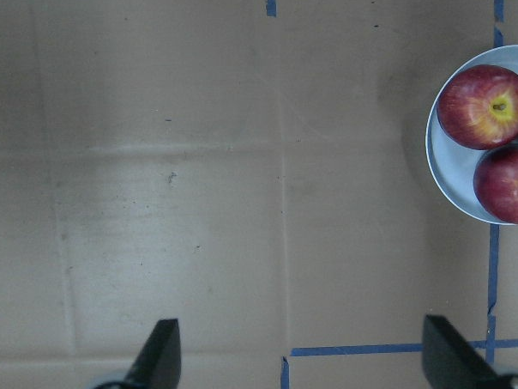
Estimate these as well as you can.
What is the distance between the camera and the pinkish-red apple @ (485,101)?
(1) 13.8 in (2) 28.4 in
1
Should the TCP slide left or right to align with the pinkish-red apple @ (485,101)?
(1) right (2) left
1
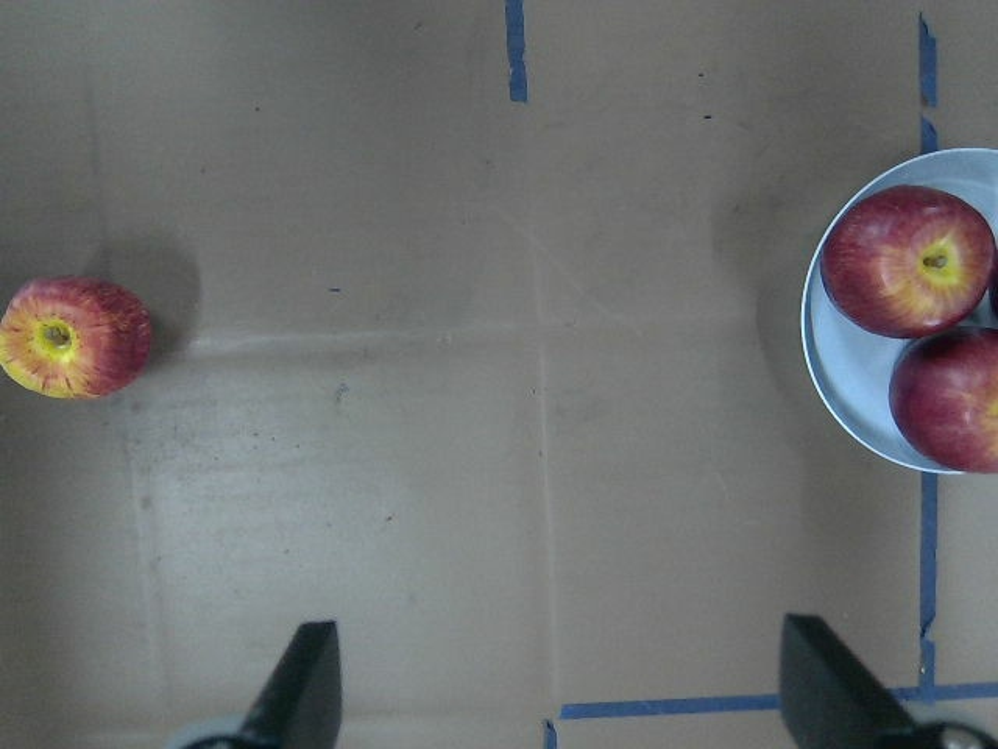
What is the distance between the camera and the pinkish-red apple @ (909,253)?
(1) 13.9 in (2) 45.4 in (3) 25.1 in
1
Should the TCP slide left or right to align with the pinkish-red apple @ (909,253)?
(1) right (2) left
1
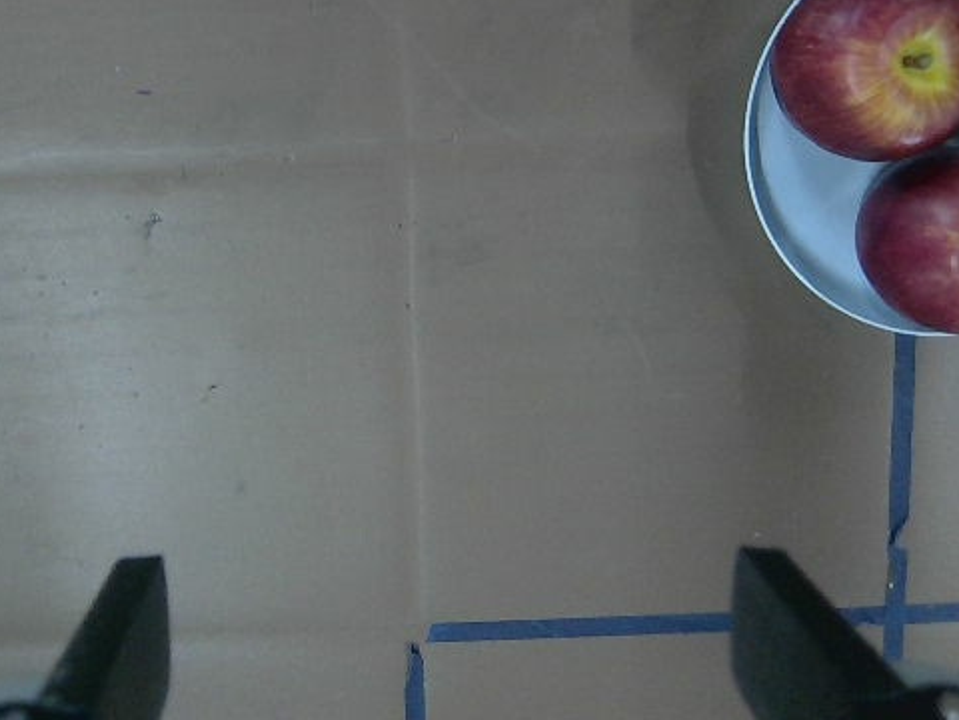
What is the distance between the camera and the pinkish-red apple @ (884,51)?
(1) 13.8 in (2) 9.3 in (3) 30.3 in (4) 20.5 in
1
Should the TCP slide left or right to align with the pinkish-red apple @ (884,51)?
(1) left (2) right
2
